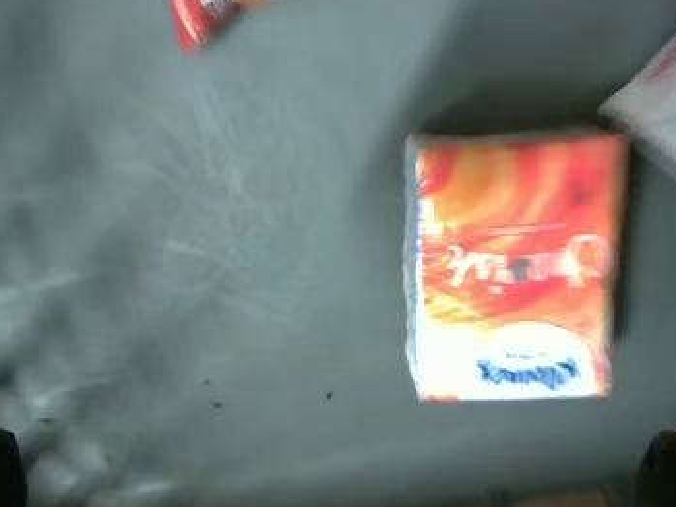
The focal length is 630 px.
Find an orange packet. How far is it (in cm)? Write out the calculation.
Location: (518, 196)
Opposite edges: (516, 138), (516, 397)
Size in pixels = 397 - 138 = 259 px
Real size ~ 7.2 cm
Distance from the camera = focal length * real size / size in pixels = 630 * 7.2 / 259 = 17.5 cm
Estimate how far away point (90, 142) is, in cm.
19.7
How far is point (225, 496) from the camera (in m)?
0.224
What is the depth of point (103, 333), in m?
0.215
